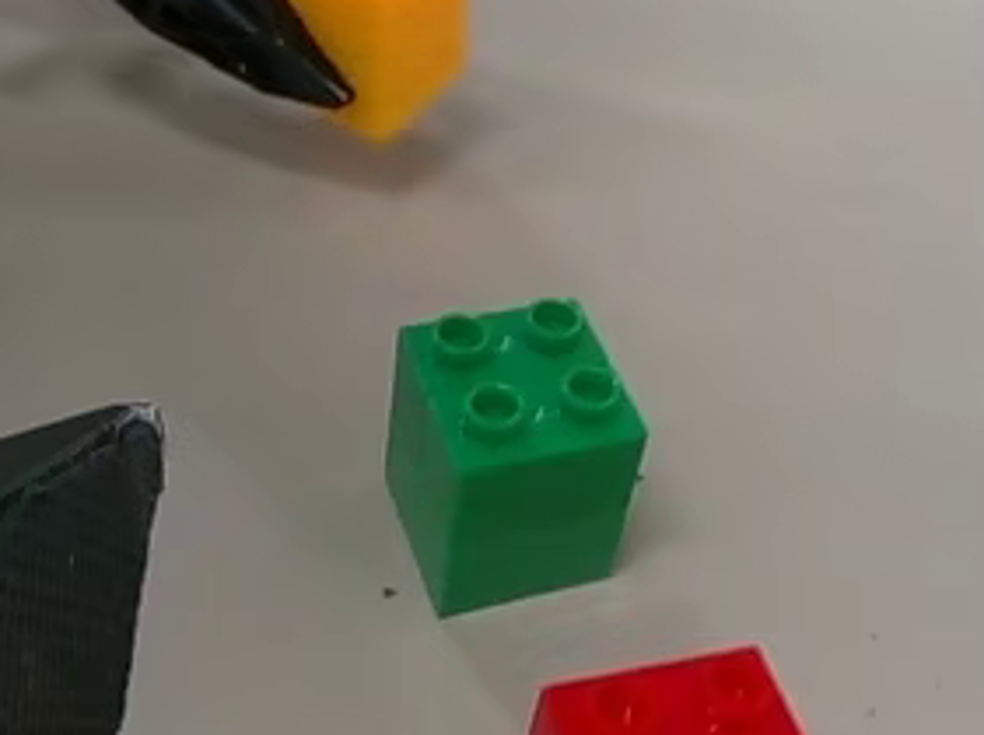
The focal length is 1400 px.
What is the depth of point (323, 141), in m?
0.293
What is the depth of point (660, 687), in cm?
16.6
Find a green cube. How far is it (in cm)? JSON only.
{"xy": [513, 439], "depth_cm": 19.6}
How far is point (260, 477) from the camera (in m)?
0.228
